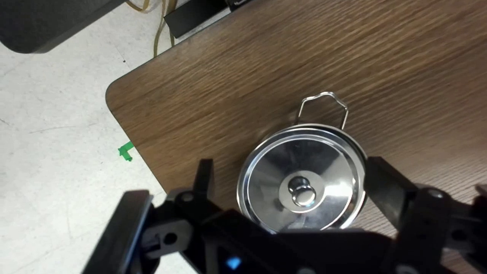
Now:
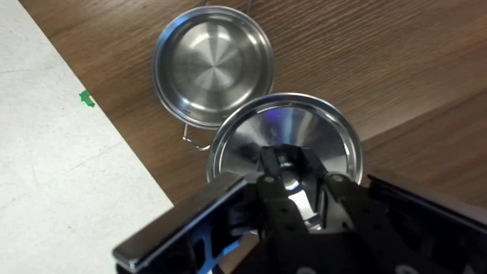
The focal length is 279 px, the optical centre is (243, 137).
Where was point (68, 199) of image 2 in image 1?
hidden
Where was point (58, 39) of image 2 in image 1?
[144, 145]
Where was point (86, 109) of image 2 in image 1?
[124, 163]
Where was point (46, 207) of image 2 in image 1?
[77, 261]
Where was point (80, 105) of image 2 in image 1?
[118, 160]
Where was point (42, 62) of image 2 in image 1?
[86, 119]
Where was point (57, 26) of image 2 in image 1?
[145, 134]
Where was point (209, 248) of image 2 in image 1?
on the gripper
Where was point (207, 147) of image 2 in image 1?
hidden
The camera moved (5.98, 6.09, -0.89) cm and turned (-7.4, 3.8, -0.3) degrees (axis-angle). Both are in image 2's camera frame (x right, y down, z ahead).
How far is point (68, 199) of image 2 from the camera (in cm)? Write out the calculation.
In image 1: hidden, so can't triangulate
Depth by eye ~ 112.9 cm
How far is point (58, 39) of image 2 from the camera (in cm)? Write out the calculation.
In image 1: (144, 145)
Lens distortion: small
Without the rotation = (144, 145) rotated by (7.4, -3.8, 0.3) degrees = (122, 108)
Shift in y = 108 - 39 = 69 px
Pixels from centre = 108 - 137 = -29 px
Depth = (focal length * move down - pixels from centre * move ahead) / shift = (279 * 6.09 - (-29) * (-0.89)) / 69 = (1699.11 - 25.81) / 69 = 1673.3 / 69 = 24.3 cm
